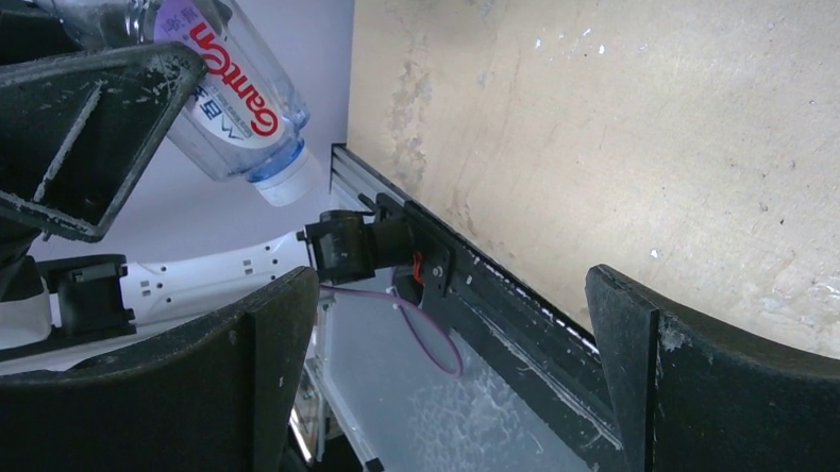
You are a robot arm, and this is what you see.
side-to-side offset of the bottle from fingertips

left: 11.4 cm

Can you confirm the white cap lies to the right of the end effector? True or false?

false

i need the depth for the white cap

21.1 cm

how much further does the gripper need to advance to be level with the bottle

7.7 cm

